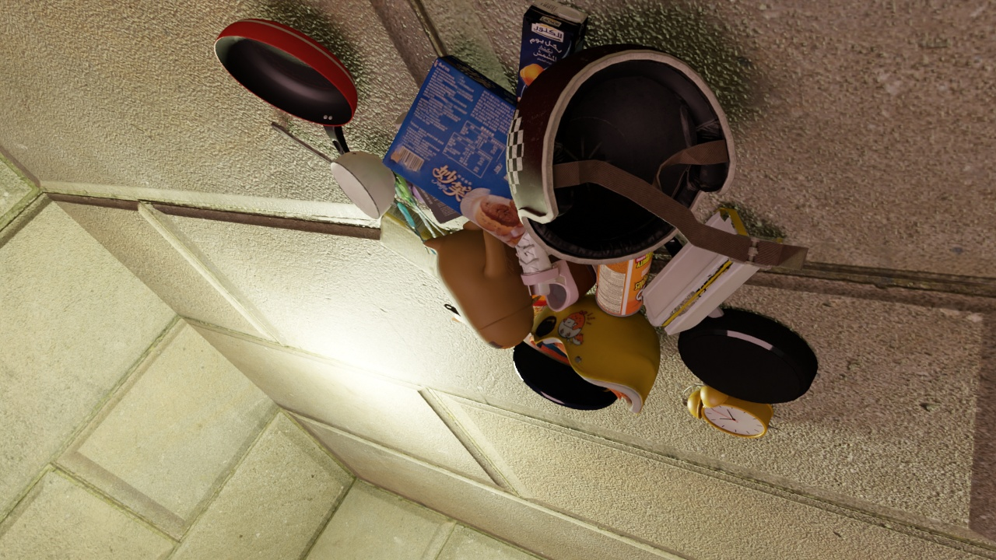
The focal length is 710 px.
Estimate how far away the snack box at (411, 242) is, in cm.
129.0
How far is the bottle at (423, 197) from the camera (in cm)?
104.7
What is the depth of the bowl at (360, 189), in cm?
113.1
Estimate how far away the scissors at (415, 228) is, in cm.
117.6
